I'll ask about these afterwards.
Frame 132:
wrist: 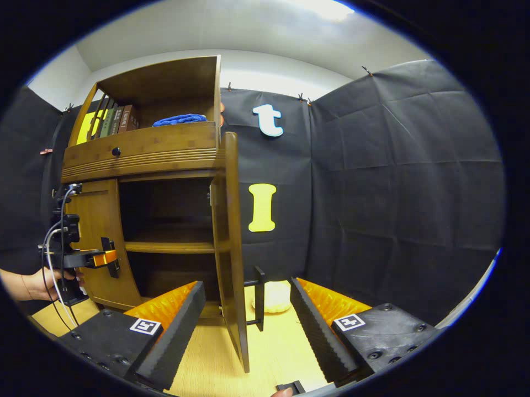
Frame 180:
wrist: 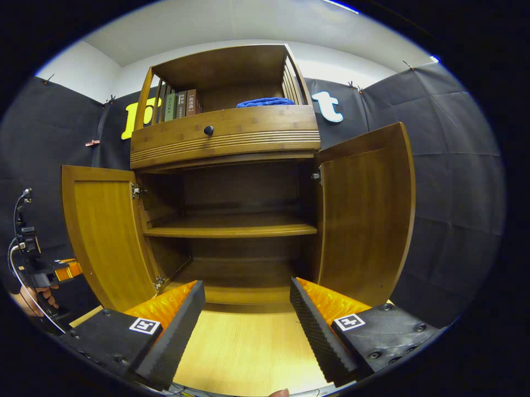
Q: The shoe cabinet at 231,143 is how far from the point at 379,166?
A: 33 cm
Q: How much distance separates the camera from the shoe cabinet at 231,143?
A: 41 cm
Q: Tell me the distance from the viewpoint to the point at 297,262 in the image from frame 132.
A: 106 cm
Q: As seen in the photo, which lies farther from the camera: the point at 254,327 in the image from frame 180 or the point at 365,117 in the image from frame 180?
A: the point at 365,117 in the image from frame 180
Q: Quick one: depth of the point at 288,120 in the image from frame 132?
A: 106 cm
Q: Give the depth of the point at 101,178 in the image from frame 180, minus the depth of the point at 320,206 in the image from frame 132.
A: -76 cm
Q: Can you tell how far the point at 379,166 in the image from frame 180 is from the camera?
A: 21 cm
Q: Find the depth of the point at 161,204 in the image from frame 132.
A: 69 cm
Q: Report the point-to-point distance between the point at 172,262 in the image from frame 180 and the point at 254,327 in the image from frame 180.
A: 42 cm
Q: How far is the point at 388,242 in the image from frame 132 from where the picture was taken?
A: 62 cm
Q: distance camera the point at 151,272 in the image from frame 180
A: 43 cm
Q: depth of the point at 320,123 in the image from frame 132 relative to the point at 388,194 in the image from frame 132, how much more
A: 39 cm
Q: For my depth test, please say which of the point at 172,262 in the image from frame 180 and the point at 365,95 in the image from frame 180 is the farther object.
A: the point at 365,95 in the image from frame 180
